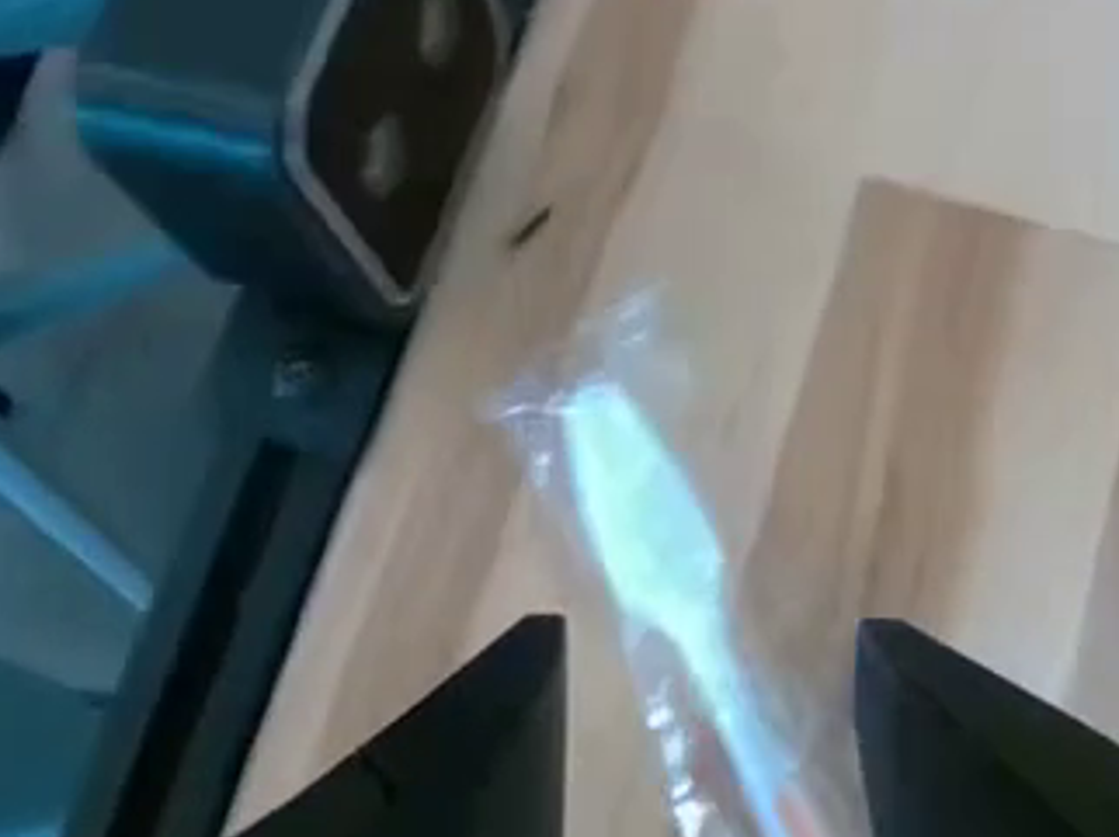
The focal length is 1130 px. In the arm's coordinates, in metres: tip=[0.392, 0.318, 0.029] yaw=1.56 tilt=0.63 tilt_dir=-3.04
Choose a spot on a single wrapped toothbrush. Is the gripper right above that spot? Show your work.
Single wrapped toothbrush: pixel (689, 706)
Where the gripper would land: (708, 688)
Gap right in the picture ≈ -0.002 m
Gap up in the picture ≈ -0.003 m
Picture right, in the arm's axes = (cos(yaw), sin(yaw)) = (cos(1.56), sin(1.56)) = (0.011, 1.000)
Picture up, in the arm's axes = (-sin(yaw), cos(yaw)) = (-1.000, 0.011)
Move = gap right × picture right + gap up × picture up = -0.002 × (0.011, 1.000) + (-0.003) × (-1.000, 0.011) = (0.003, -0.002) m
Target = tip + move = (0.392, 0.318) + (0.003, -0.002) = (0.395, 0.316) m
Distance to move = √(0.003² + (-0.002)²) = 0.004 m
Lined up (within 0.02 m)? 0.004 < 0.02, so yes
